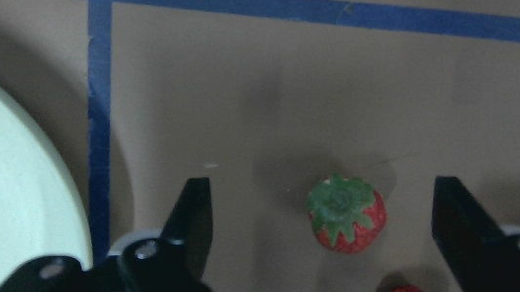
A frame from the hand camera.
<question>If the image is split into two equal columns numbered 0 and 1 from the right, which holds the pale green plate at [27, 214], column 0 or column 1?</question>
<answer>Column 1.</answer>
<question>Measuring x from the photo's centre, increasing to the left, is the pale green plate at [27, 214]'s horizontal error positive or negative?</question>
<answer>Positive.</answer>
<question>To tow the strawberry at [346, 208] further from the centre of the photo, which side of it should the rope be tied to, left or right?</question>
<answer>Right.</answer>
